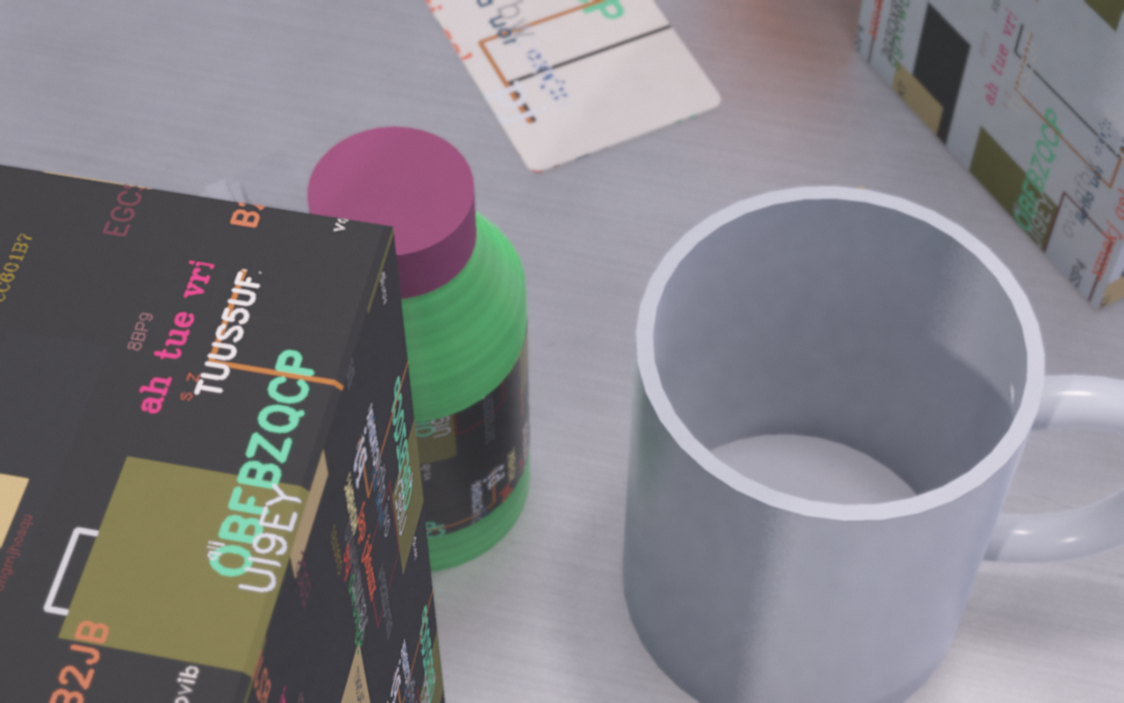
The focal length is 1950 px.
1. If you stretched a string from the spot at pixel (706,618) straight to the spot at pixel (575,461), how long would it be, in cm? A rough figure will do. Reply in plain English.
Just about 7 centimeters.
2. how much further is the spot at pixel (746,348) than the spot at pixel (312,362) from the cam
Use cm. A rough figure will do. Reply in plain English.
Around 21 centimeters deeper.
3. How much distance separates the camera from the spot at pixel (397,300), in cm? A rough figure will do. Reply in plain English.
22 centimeters.
